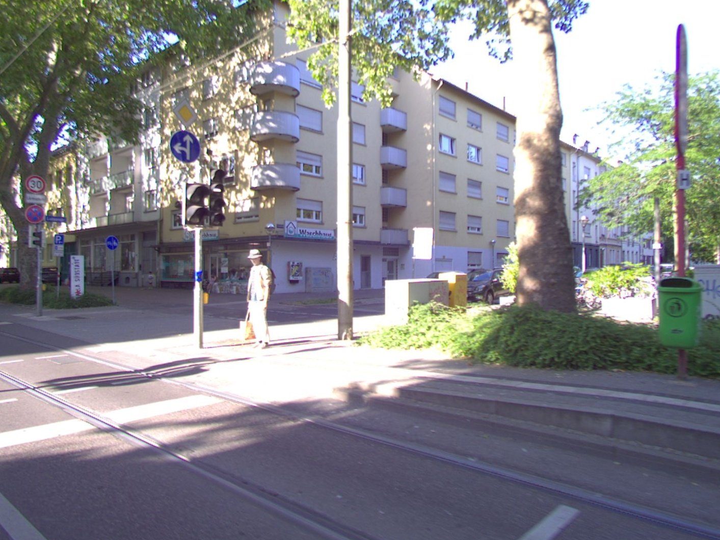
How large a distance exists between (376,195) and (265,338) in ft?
87.6

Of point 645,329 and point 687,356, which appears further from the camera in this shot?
point 645,329

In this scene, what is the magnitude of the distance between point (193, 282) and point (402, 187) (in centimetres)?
1599

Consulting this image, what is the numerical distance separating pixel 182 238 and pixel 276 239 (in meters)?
10.7

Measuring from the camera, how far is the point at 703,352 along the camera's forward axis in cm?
587

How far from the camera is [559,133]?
7405mm

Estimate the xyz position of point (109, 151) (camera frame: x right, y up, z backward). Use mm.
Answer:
(-20564, 9517, -41280)

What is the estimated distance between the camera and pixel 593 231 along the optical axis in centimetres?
6183

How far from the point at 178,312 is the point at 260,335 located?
1110 centimetres

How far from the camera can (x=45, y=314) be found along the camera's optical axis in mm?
18379

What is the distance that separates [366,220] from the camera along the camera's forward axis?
34400 millimetres

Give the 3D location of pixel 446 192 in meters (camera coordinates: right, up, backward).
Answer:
(6.30, 5.47, -36.96)

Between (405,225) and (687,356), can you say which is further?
(405,225)

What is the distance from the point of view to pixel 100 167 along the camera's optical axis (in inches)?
1759

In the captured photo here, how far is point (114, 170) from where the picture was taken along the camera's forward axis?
4157 centimetres

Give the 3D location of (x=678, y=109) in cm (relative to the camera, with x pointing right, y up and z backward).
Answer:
(329, 161, -528)

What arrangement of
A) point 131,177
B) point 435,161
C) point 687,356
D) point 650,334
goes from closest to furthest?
point 687,356, point 650,334, point 435,161, point 131,177

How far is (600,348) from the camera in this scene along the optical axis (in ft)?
20.5

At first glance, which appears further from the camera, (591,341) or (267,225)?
(267,225)

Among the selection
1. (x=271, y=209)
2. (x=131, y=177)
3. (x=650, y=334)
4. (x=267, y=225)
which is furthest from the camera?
(x=131, y=177)

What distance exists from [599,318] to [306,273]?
24073mm

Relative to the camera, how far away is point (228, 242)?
2937 centimetres

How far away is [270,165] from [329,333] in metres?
17.4
